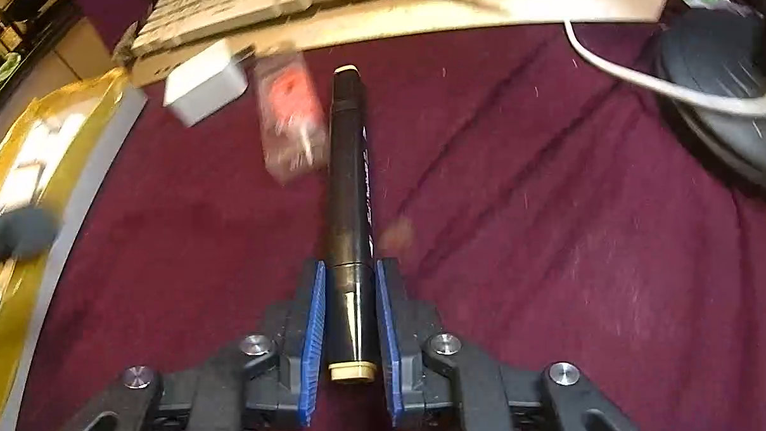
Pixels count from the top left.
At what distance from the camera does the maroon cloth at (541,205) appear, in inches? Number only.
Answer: 4.8
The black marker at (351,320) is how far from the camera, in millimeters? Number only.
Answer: 106
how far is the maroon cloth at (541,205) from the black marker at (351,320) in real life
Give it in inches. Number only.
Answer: 2.9
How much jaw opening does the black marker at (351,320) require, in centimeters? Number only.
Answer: 1.4
